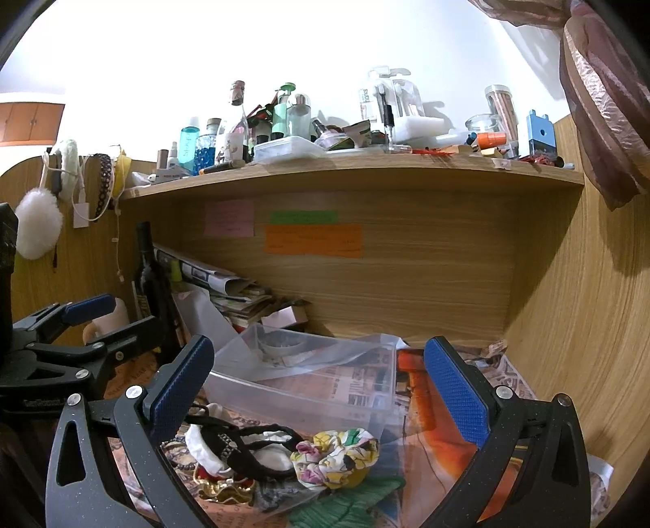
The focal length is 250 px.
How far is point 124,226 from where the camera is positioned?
1.353 feet

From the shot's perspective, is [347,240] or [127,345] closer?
[127,345]

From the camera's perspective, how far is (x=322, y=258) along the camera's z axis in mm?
510

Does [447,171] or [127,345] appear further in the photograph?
[447,171]

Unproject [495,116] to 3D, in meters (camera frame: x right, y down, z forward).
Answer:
(0.263, -0.228, 0.252)

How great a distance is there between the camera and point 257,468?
6.85 inches

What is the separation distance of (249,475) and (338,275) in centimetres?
39.7

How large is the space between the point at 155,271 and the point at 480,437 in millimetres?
485

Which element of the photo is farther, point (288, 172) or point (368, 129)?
point (288, 172)

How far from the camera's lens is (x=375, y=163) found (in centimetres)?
23.8

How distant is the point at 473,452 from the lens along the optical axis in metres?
0.206

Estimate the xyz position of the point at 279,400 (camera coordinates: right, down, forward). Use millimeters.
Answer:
(-48, 161, 275)

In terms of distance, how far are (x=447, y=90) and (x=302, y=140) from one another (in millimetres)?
383

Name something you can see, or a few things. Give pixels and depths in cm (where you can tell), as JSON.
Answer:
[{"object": "scrunchie", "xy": [337, 455], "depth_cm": 18.2}, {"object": "headband", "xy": [248, 447]}, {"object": "green cloth", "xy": [349, 508]}, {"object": "box", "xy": [309, 382], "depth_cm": 40.0}]

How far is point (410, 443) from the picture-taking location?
0.826 feet

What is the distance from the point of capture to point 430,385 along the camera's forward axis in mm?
371

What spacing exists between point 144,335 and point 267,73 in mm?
638

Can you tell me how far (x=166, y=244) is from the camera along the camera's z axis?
0.550 metres
